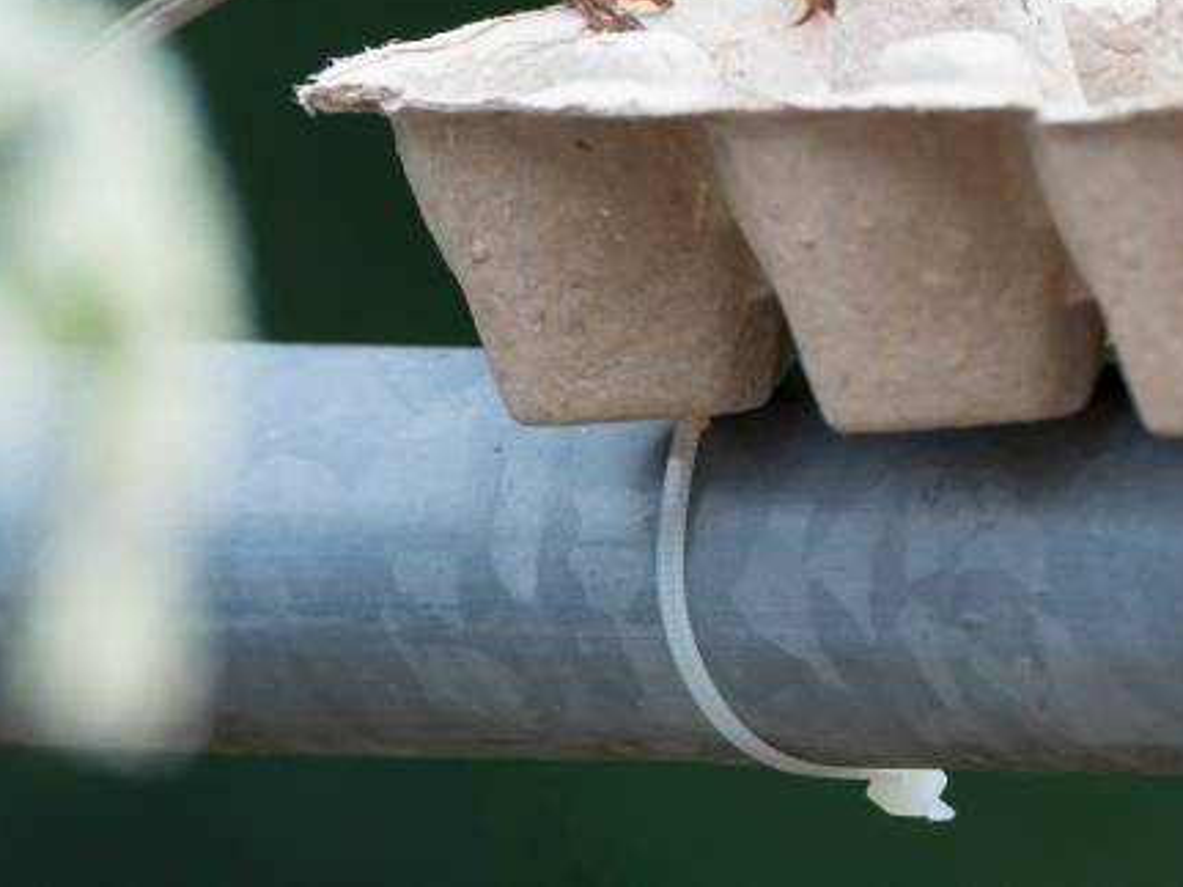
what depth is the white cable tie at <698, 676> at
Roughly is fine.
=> The camera is 35 inches from the white cable tie at <698, 676>.
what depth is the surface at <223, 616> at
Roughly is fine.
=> The camera is 35 inches from the surface at <223, 616>.
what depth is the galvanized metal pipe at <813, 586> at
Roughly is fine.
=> The camera is 35 inches from the galvanized metal pipe at <813, 586>.
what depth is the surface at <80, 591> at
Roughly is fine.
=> The camera is 21 inches from the surface at <80, 591>.
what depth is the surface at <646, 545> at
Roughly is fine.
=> The camera is 36 inches from the surface at <646, 545>.
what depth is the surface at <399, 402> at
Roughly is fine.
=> The camera is 37 inches from the surface at <399, 402>.
